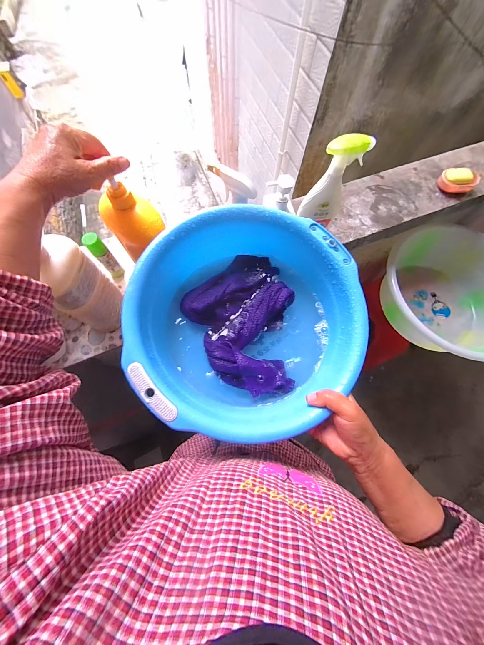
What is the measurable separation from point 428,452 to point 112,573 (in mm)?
1500

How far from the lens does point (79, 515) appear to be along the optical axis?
15.6 cm

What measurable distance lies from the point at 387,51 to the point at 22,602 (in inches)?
85.17

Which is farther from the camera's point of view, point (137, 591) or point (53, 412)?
point (53, 412)

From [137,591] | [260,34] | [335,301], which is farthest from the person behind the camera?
[260,34]

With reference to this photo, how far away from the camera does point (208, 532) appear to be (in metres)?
0.18

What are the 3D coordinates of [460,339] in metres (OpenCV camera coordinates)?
(0.825, 0.065, 0.887)

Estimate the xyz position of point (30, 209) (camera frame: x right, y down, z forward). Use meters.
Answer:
(-0.218, -0.116, 0.242)

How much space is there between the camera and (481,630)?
0.16 m

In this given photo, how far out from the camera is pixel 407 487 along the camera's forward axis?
0.908 ft

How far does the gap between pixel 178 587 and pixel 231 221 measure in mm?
396

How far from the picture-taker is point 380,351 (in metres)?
1.32

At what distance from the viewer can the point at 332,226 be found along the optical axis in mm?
663

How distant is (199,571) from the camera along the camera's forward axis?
0.16 meters

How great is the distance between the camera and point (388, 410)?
1.22m

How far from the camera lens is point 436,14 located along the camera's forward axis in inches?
44.64

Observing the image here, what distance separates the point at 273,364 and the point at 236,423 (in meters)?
0.12

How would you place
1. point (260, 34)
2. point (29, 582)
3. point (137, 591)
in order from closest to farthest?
point (29, 582) < point (137, 591) < point (260, 34)

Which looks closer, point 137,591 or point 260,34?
point 137,591

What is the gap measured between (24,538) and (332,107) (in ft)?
7.00

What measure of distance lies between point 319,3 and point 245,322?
1.79m

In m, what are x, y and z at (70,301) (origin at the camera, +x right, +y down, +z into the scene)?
(-0.281, -0.035, 0.386)

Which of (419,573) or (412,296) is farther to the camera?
(412,296)
